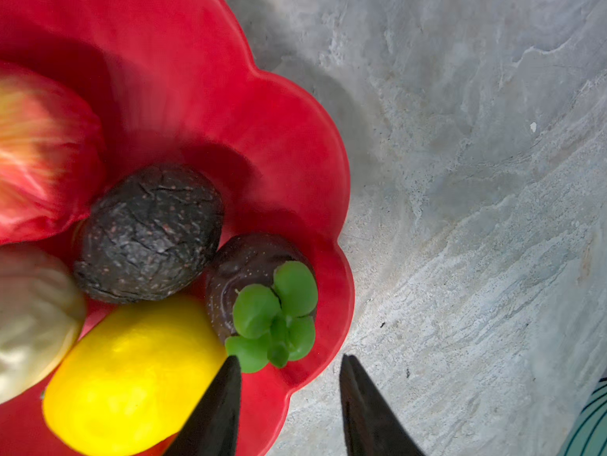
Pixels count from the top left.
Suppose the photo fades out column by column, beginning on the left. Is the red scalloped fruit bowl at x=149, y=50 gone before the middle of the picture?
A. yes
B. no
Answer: A
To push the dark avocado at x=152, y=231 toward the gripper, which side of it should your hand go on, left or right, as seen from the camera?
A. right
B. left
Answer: B
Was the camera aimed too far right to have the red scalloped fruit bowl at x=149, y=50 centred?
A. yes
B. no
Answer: A
